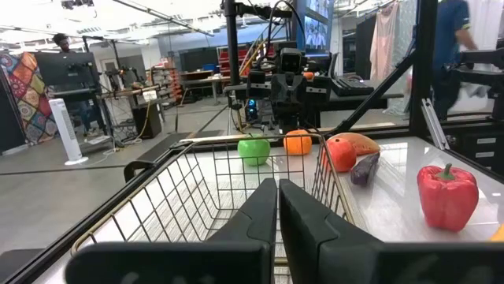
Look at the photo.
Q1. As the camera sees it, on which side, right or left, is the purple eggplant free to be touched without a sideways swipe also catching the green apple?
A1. Right

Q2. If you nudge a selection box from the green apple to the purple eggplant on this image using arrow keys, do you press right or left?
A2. Right

